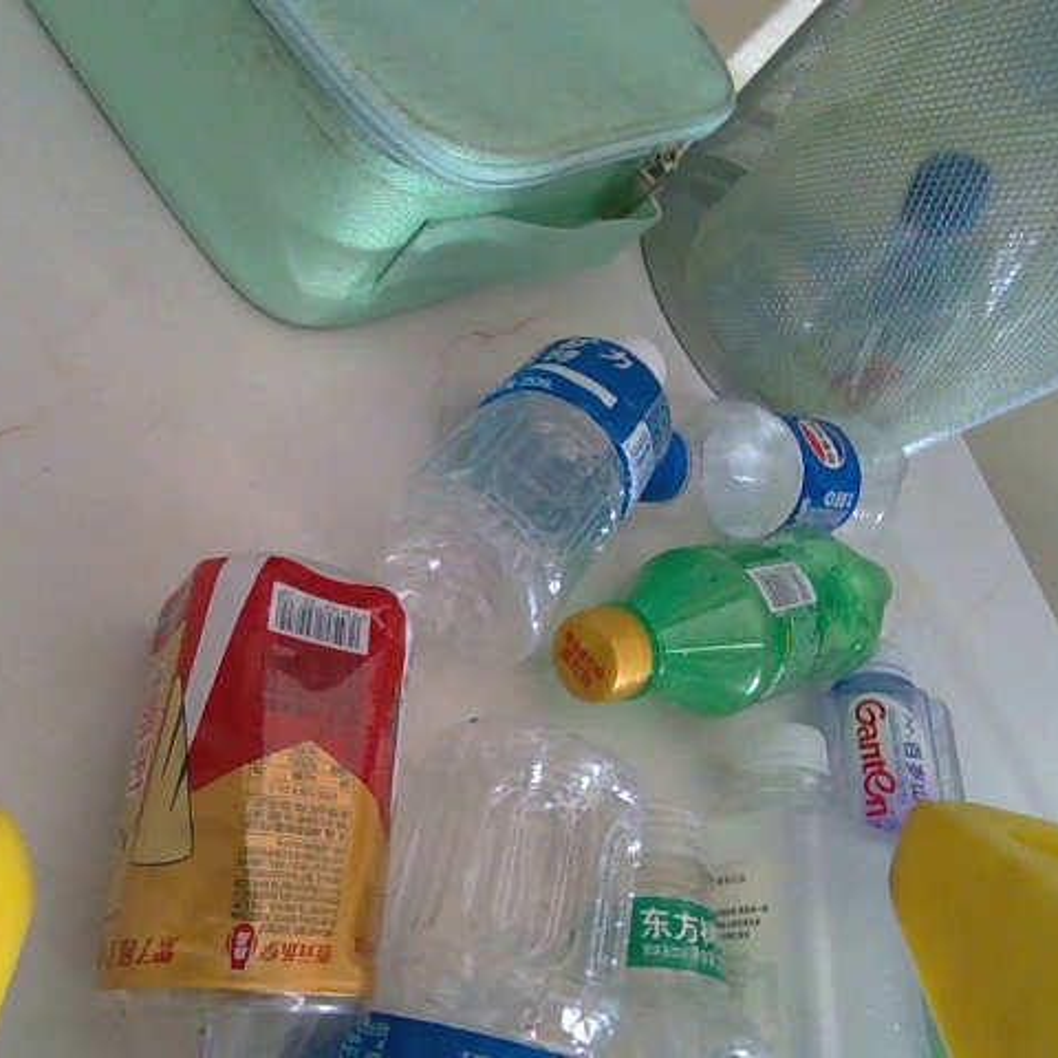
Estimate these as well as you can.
To reach the green bottle at pixel (724, 627), the mint-green case at pixel (371, 159) would have to move horizontally in the image, toward the right.
The answer for where the green bottle at pixel (724, 627) is vertically in the image relative to the mint-green case at pixel (371, 159) is down.
